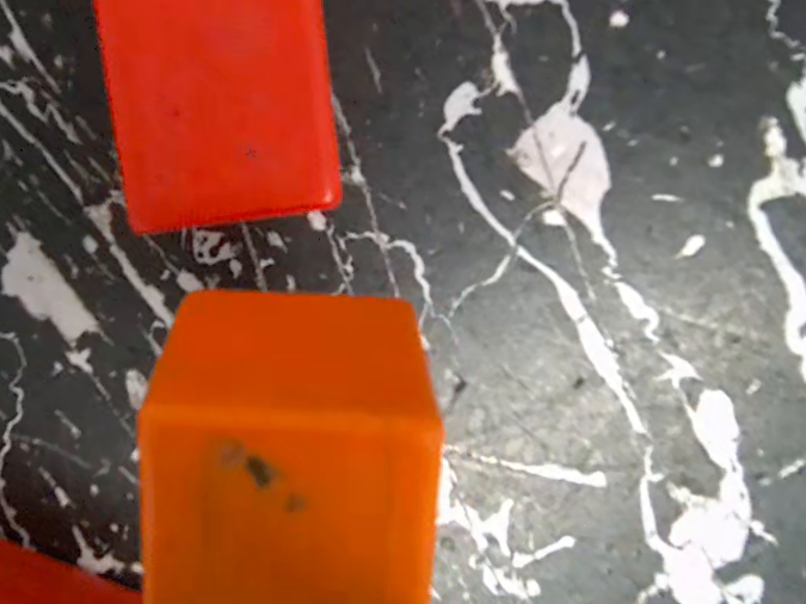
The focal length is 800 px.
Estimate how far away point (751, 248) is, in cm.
13.6
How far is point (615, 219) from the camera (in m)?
0.135
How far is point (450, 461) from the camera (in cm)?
14.3
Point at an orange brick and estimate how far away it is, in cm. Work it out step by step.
Position in the image: (289, 412)
Edges: (146, 585), (429, 603)
Size in pixels = sqrt((429 - 146)^2 + (603 - 585)^2) = 284 px
Actual size: about 2.8 cm
Depth = focal length * actual size / size in pixels = 800 * 2.8 / 284 = 7.9 cm
